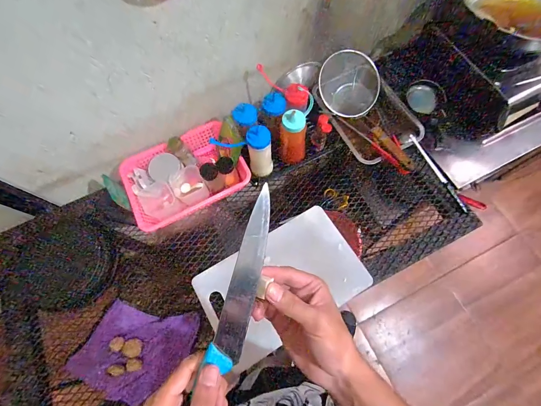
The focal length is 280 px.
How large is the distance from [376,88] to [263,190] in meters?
0.733

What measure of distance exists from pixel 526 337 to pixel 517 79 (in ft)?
4.250

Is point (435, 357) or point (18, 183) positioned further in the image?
point (435, 357)

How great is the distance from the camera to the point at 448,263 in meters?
1.439

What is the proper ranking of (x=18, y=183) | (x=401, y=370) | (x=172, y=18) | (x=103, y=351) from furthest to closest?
(x=401, y=370) → (x=18, y=183) → (x=103, y=351) → (x=172, y=18)

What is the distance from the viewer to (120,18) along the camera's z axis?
1.709 ft

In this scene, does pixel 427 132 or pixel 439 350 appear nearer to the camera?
pixel 427 132

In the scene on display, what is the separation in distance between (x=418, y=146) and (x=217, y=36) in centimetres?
58.5

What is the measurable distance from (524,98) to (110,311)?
1.216 m

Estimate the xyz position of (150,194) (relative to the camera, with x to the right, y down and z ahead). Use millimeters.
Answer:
(-329, -23, 757)

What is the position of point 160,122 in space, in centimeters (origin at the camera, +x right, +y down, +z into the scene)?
(-31.2, -22.9, 78.3)

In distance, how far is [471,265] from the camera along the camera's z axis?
1455 millimetres

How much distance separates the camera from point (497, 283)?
1467mm

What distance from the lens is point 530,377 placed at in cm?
127.8

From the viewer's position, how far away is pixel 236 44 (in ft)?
2.172

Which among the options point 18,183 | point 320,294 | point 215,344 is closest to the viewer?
point 215,344

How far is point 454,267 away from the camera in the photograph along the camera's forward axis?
1.443 metres

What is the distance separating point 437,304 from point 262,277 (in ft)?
4.957

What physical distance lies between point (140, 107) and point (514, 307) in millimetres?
1919

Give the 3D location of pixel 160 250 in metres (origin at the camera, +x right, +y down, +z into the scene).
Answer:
(-0.307, 0.134, 0.771)

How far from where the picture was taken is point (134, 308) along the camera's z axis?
709mm

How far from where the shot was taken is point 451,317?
1.428 m

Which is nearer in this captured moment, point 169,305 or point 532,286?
point 169,305
